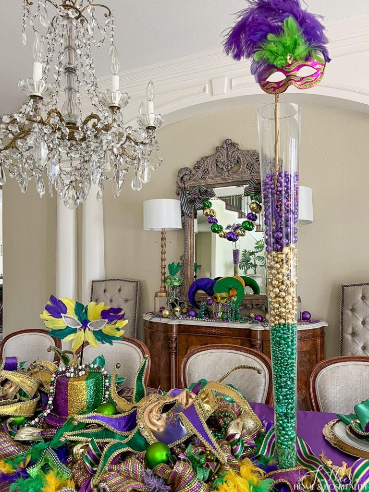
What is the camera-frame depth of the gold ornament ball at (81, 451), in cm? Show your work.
Edges: (85, 442), (75, 460)
Real size across the line of sight ≈ 5.8 cm
Size in the image = √((85 − 75)² + (460 − 442)²) = 21 px
Focal length ≈ 390 px
Distance from the camera = focal length × real size ÷ size in the image = 390 × 5.8 ÷ 21 = 107.7 cm
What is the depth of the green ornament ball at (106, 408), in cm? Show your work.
Edges: (96, 410), (116, 410)
Real size across the line of sight ≈ 6.9 cm
Size in the image = 116 − 96 = 20 px
Distance from the camera = focal length × real size ÷ size in the image = 390 × 6.9 ÷ 20 = 134.6 cm
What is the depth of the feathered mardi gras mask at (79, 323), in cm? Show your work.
Edges: (40, 318), (124, 330)
Real size across the line of sight ≈ 32.1 cm
Size in the image = √((124 − 40)² + (330 − 318)²) = 85 px
Distance from the camera = focal length × real size ÷ size in the image = 390 × 32.1 ÷ 85 = 147.3 cm
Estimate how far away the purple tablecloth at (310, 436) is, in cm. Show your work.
Edges: (251, 403), (350, 465)
Real size across the line of sight ≈ 42.2 cm
Size in the image = √((350 − 251)² + (465 − 403)²) = 117 px
Distance from the camera = focal length × real size ÷ size in the image = 390 × 42.2 ÷ 117 = 140.7 cm
